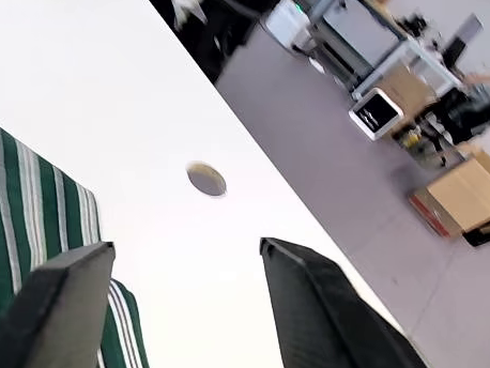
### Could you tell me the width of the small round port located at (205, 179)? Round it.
Approximately 5 cm.

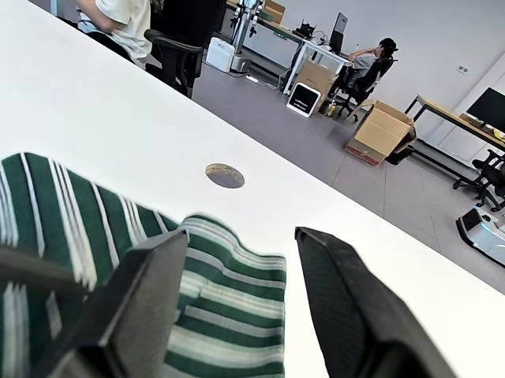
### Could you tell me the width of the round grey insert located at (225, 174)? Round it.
Approximately 5 cm.

